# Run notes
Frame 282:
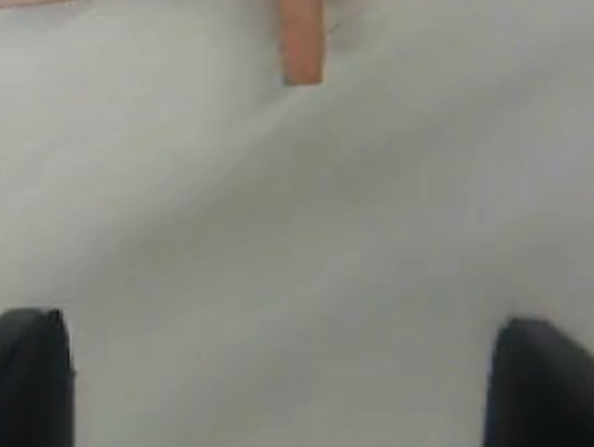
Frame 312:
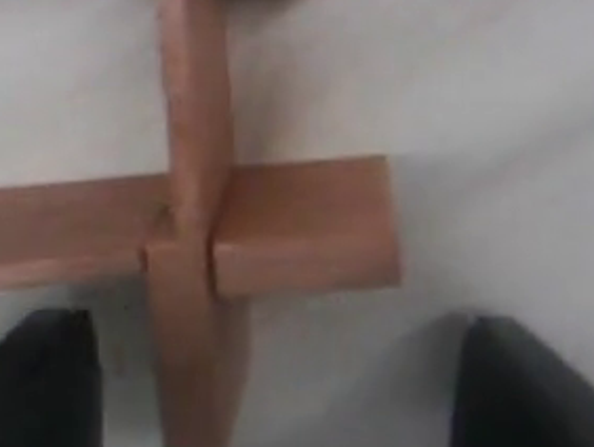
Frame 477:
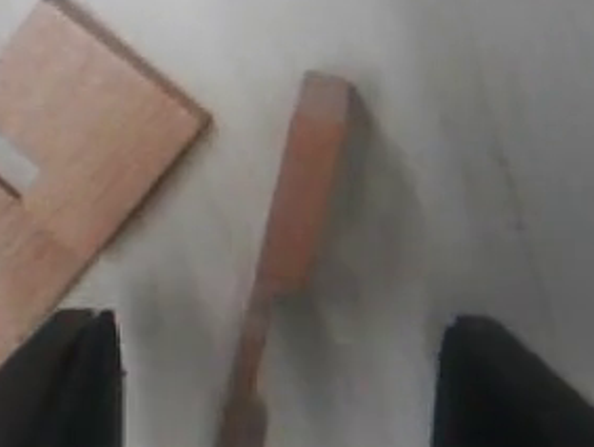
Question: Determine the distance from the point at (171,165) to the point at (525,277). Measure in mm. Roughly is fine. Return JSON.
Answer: {"value_mm": 47}

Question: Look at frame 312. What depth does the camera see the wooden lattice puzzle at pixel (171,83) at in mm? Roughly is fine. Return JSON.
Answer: {"value_mm": 96}

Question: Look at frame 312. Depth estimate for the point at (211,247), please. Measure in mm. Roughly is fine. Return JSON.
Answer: {"value_mm": 102}

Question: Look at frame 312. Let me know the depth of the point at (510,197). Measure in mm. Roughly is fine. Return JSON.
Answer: {"value_mm": 121}

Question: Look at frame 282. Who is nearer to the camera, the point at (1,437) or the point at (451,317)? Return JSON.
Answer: {"value": "point at (1,437)"}

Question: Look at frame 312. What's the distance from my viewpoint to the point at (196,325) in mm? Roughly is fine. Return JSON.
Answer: {"value_mm": 103}

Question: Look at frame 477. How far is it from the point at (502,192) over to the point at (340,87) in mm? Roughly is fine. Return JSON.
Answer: {"value_mm": 24}

